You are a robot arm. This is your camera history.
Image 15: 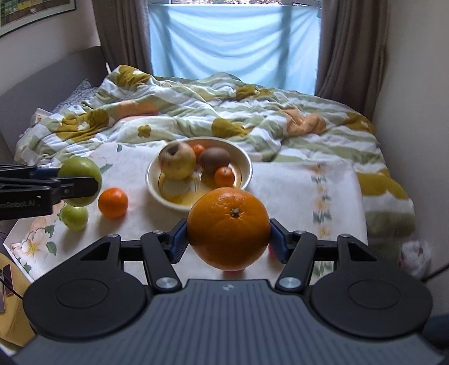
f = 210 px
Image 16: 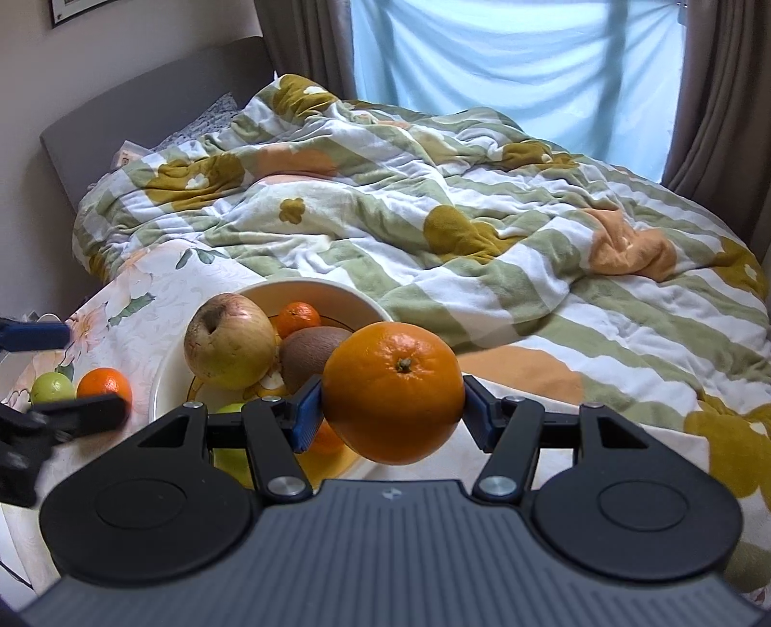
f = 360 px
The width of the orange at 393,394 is 2 inches.
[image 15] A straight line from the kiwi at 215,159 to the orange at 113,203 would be 8 inches long.
